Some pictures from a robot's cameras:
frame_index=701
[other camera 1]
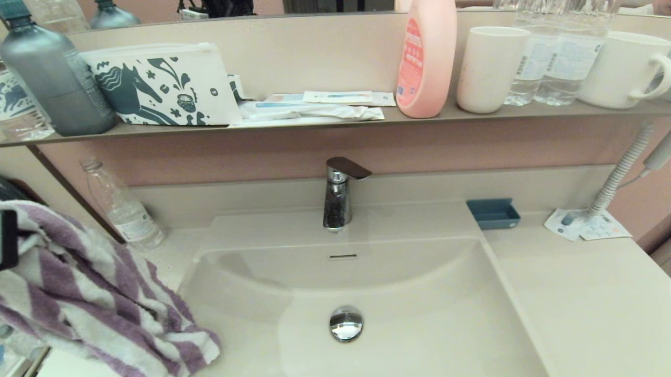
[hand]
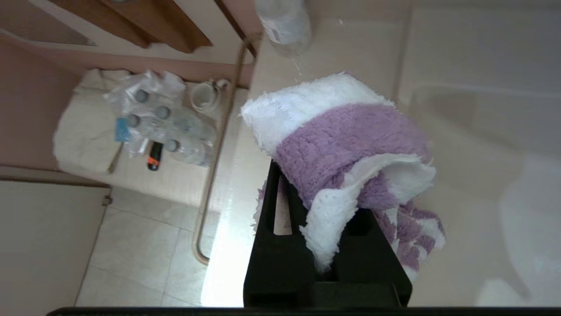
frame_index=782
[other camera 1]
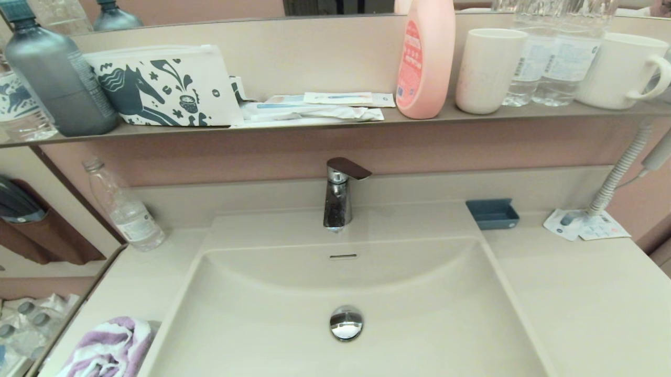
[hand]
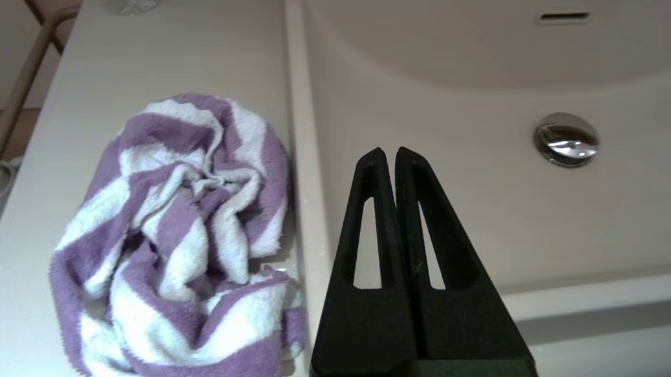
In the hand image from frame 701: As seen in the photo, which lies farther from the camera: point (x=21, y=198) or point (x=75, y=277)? Point (x=75, y=277).
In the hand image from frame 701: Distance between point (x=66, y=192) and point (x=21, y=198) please 0.180 meters.
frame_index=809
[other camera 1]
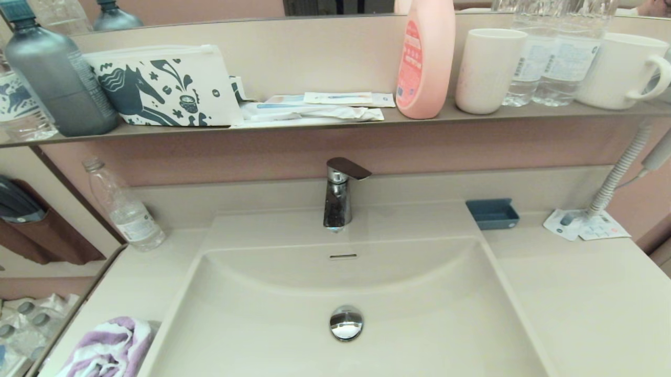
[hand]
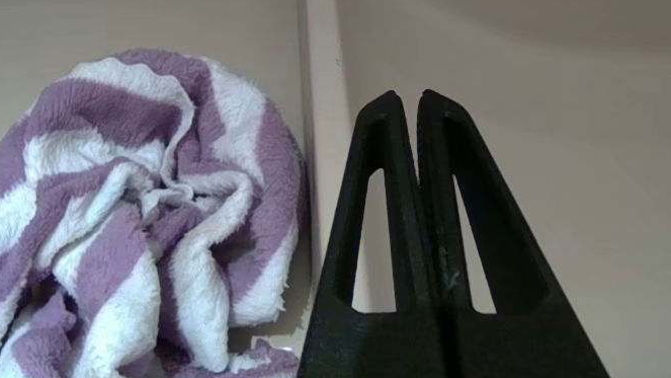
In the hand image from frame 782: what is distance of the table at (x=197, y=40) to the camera 0.442 meters.
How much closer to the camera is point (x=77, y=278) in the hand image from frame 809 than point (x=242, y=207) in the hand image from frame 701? 0.198 meters.
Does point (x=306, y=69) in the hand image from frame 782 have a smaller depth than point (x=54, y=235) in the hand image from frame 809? No.
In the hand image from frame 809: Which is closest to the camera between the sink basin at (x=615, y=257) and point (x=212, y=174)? Point (x=212, y=174).
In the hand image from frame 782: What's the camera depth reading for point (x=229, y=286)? 0.269 meters.
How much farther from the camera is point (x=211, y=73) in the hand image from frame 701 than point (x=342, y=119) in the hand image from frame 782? 0.434 meters.
